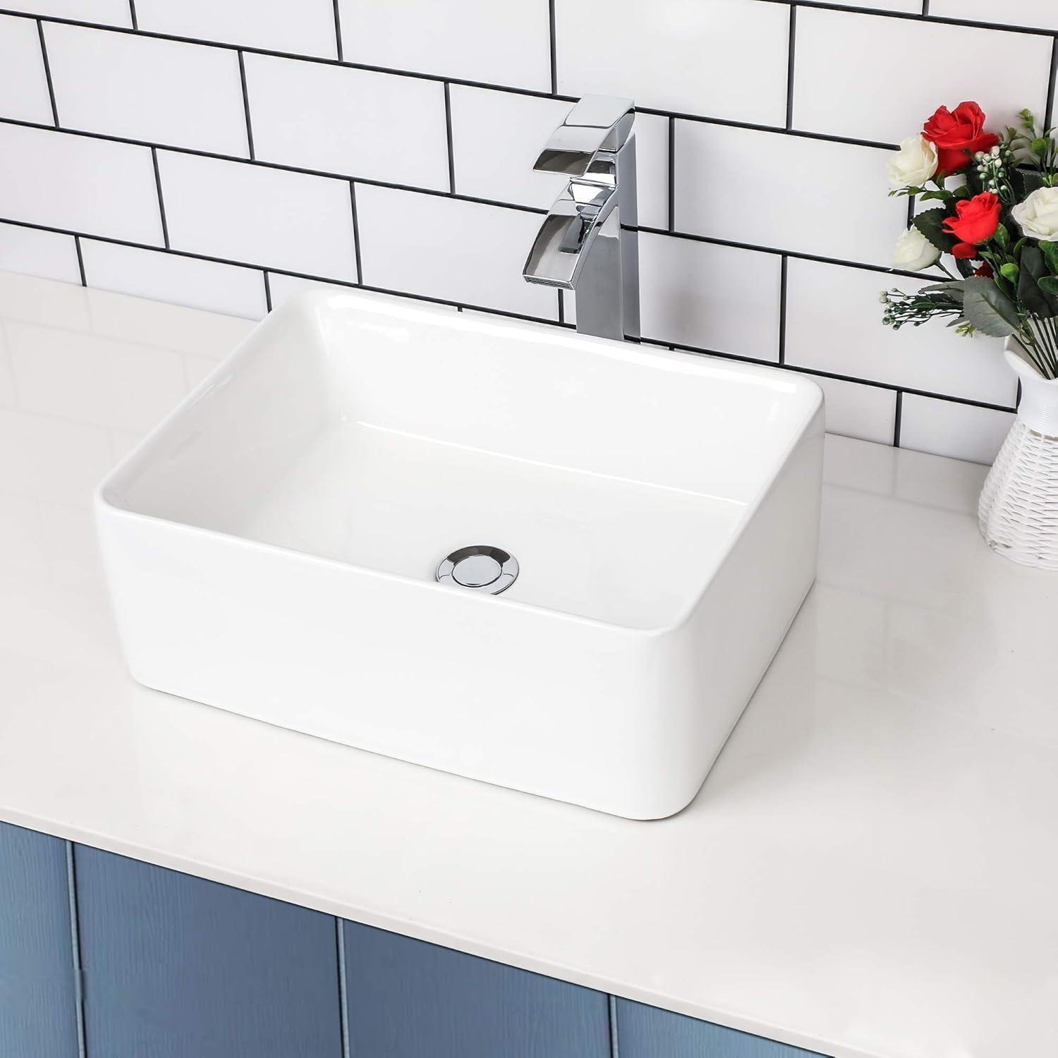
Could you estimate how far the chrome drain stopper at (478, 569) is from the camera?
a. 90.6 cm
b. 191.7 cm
b.

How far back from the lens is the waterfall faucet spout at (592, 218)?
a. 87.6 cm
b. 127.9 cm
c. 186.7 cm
c.

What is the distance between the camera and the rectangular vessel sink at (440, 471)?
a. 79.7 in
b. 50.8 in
a.

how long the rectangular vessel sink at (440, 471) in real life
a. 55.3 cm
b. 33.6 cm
a.

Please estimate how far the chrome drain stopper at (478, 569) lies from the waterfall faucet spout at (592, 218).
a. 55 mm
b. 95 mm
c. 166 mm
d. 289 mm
d.

